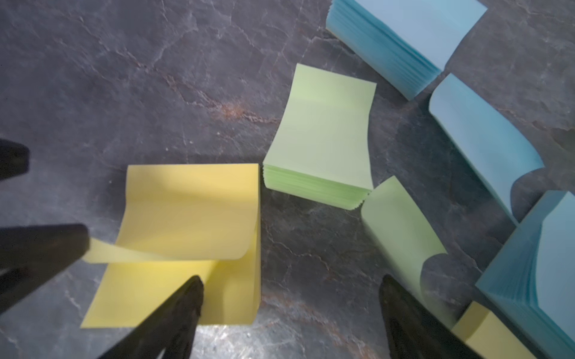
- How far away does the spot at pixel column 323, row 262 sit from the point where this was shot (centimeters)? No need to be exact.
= 12
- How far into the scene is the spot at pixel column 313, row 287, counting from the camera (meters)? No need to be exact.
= 0.12
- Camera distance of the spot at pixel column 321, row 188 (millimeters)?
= 99
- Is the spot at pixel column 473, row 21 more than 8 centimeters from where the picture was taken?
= yes
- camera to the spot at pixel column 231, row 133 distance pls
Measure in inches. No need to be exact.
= 5
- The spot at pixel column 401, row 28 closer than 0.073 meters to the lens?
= no
